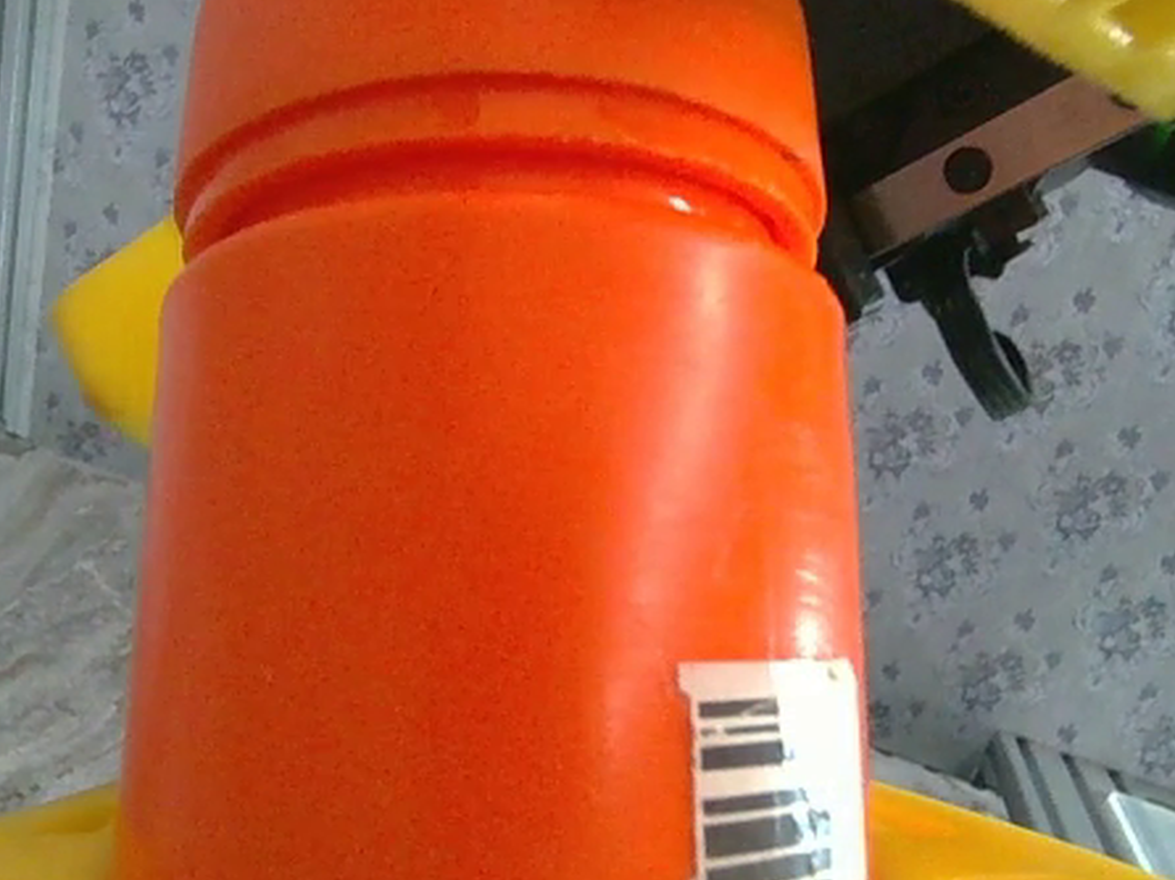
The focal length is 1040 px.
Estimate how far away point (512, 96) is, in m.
0.064
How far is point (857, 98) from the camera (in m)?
0.131
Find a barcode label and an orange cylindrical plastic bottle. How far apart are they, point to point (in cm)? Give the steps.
Barcode label: at (778, 725), depth ≈ 5.9 cm
Orange cylindrical plastic bottle: at (501, 436), depth ≈ 5.8 cm
Offset across the image ≈ 2.3 cm
Depth offset = 5.9 - 5.8 = 0.1 cm
Total distance = sqrt(offset across the image^2 + depth offset^2) = sqrt(2.3^2 + 0.1^2) = 2.3 cm
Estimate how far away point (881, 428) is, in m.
0.620
